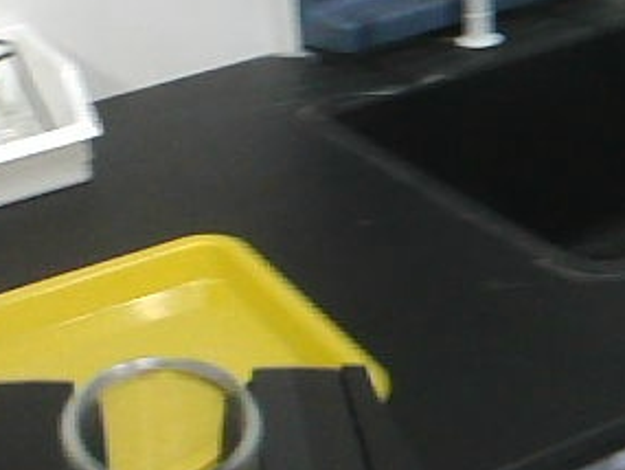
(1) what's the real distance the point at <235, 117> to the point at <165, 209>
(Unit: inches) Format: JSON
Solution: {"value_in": 8.5}
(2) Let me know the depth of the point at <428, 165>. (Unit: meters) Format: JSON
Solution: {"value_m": 1.235}
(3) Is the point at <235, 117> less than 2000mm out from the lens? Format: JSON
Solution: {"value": true}
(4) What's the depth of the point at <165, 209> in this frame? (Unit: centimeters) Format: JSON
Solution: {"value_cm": 98.0}
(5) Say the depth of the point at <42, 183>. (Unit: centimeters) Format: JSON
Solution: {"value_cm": 102.1}
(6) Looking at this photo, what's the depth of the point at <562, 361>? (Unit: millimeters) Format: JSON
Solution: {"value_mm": 743}
